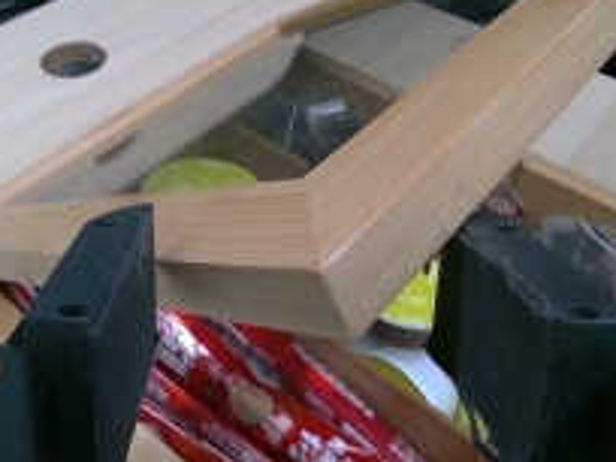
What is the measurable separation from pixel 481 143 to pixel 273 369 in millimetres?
152

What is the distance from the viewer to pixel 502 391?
0.280 feet

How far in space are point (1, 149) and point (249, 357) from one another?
267 mm

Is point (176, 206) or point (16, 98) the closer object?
point (176, 206)

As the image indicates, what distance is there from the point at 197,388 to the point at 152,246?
14.0 centimetres

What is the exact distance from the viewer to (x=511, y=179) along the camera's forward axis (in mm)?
325

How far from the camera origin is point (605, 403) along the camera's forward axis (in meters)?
0.074

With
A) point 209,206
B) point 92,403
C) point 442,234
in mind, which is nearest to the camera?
point 92,403

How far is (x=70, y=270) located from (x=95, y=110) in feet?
1.288

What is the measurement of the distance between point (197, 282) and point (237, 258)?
0.038ft

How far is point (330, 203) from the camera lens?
95mm

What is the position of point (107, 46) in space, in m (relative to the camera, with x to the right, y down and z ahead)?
(-0.158, -0.144, 0.498)

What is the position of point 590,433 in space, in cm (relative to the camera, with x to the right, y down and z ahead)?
(3.1, 2.3, 7.7)

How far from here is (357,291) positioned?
0.085 m

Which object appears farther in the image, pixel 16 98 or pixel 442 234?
pixel 16 98

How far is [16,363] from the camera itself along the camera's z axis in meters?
0.066

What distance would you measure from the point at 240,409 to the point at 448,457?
0.072 m

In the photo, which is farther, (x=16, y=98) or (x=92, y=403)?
(x=16, y=98)

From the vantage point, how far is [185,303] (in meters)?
0.111

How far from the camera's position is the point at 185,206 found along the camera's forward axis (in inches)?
5.18

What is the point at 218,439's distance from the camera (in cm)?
21.8

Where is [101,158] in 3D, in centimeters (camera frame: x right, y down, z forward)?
(-9.5, -3.3, 29.3)

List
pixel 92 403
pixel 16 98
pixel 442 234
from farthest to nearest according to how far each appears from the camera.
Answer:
pixel 16 98 → pixel 442 234 → pixel 92 403
